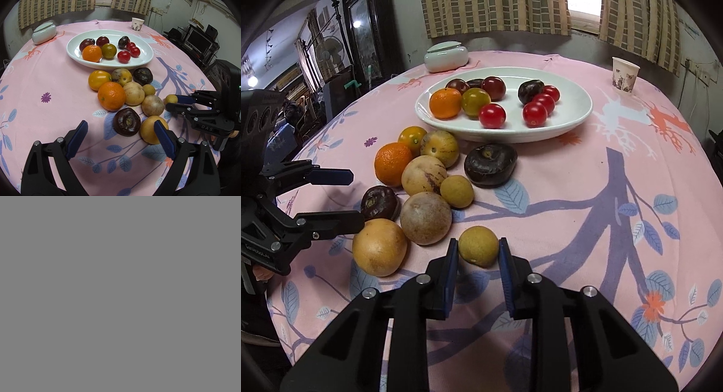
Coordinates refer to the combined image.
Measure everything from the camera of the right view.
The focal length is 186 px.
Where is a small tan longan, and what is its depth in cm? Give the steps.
Position in the image: (478, 246)
Endpoints: (458, 238), (498, 252)
Apparent span = sqrt((498 - 458)^2 + (252 - 238)^2) = 42 px
Actual span ≈ 2.6 cm
Distance = focal length * actual span / apparent span = 186 * 2.6 / 42 = 11.5 cm
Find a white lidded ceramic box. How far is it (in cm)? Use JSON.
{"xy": [446, 56], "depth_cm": 41.4}
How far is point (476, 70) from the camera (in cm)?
30.7
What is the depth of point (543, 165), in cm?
17.5
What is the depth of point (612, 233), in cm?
12.1
